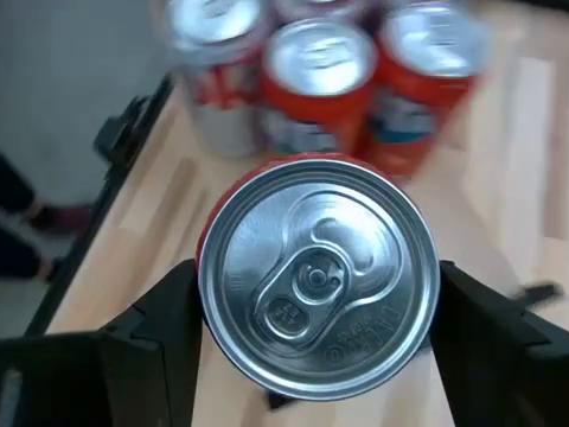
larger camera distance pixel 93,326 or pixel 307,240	Pixel 93,326
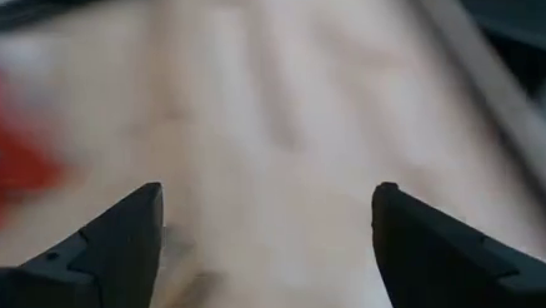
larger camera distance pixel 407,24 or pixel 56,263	Pixel 407,24
